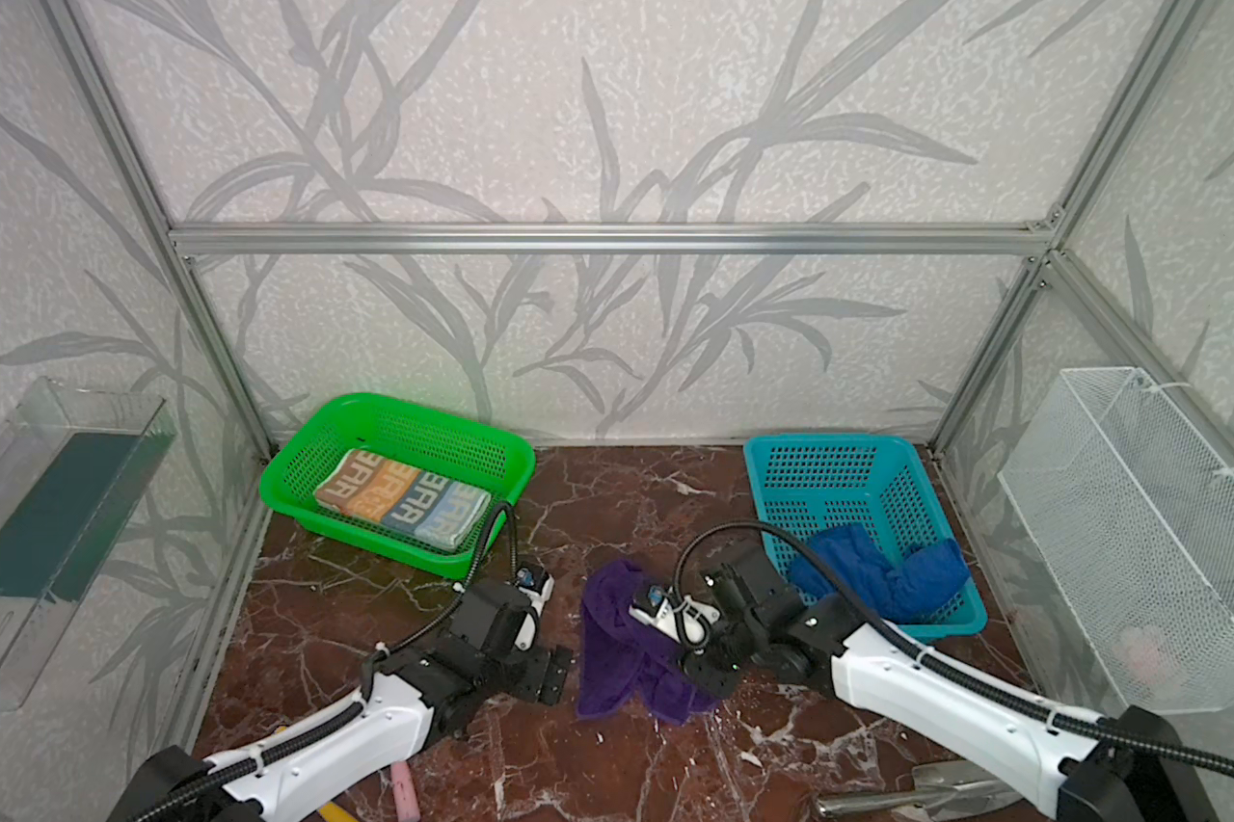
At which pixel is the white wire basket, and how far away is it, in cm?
(1191, 571), 63.4 cm
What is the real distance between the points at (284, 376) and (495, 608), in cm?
71.6
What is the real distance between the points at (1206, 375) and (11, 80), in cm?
129.6
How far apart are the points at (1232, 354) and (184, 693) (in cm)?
132.8
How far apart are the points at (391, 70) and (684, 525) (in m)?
0.733
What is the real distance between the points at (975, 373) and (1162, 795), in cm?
83.4
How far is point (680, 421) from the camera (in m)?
1.254
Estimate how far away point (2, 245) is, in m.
0.715
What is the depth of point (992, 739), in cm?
48.7
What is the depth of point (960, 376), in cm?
118.0
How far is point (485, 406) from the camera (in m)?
1.224
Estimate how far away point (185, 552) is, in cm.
104.4
